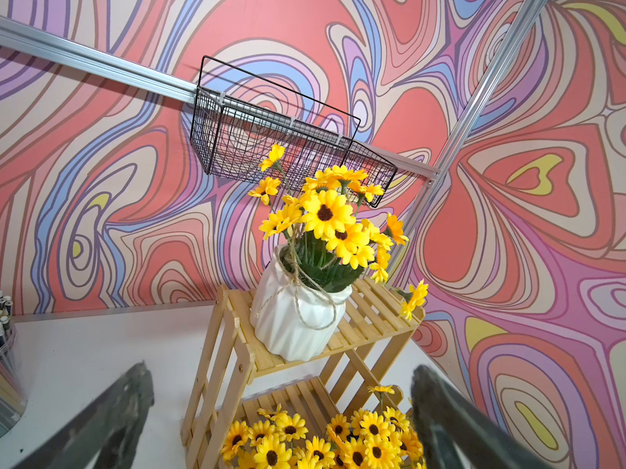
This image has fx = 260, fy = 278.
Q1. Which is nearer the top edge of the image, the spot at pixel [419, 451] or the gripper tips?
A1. the gripper tips

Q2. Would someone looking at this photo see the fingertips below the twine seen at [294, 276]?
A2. yes

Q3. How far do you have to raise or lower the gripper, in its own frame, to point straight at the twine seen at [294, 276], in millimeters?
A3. down: 49 millimeters

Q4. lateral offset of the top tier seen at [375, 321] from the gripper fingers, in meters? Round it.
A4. right: 0.14 meters

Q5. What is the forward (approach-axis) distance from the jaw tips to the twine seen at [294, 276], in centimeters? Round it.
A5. 13 centimeters

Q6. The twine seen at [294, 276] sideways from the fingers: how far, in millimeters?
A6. right: 16 millimeters

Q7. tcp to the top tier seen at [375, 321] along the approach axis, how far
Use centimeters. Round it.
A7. 21 centimeters

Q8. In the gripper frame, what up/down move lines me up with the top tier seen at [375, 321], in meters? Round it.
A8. down: 0.18 meters

